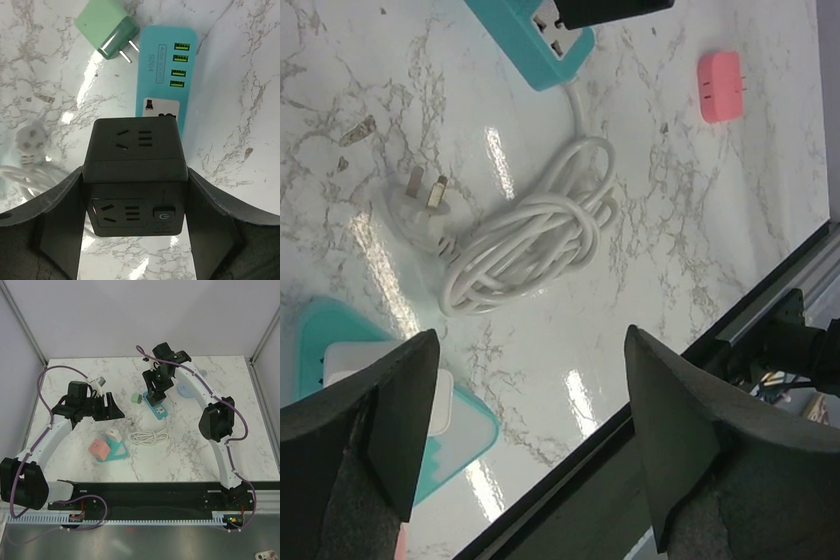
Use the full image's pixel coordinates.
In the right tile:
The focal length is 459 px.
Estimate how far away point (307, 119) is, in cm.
24.6
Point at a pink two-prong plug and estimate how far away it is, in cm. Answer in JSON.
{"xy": [718, 86], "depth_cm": 44.5}
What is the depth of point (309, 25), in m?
0.241
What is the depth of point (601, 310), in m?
0.404
